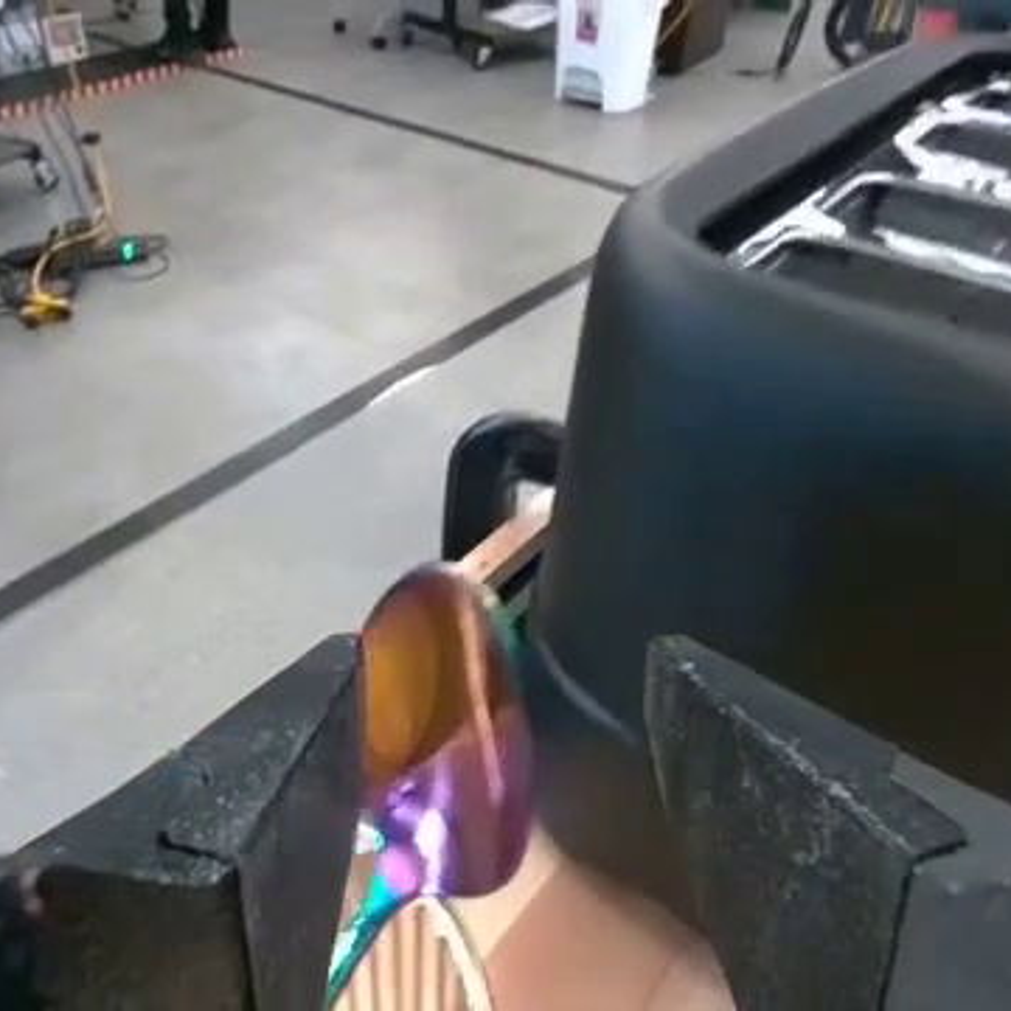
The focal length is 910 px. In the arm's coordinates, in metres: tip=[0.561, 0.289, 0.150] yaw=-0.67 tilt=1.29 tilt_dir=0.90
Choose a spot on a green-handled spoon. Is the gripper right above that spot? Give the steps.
Green-handled spoon: at (442, 700)
Going straight down, the gripper lands at: (510, 672)
Offset right in the picture: about -0.009 m
Offset up in the picture: about -0.002 m
Picture right, in the arm's axes = (cos(yaw), sin(yaw)) = (cos(-0.67), sin(-0.67)) = (0.784, -0.621)
Picture up, in the arm's axes = (-sin(yaw), cos(yaw)) = (0.621, 0.784)
Move = offset right * picture right + offset up * picture up = -0.009 * (0.784, -0.621) + (-0.002) * (0.621, 0.784) = (-0.008, 0.004) m
New position = tip + move = (0.561, 0.289) + (-0.008, 0.004) = (0.553, 0.293) m
Length of the move = sqrt((-0.008)^2 + 0.004^2) = 0.009 m
Lined up (within 0.02 m)? 0.009 < 0.02, so yes
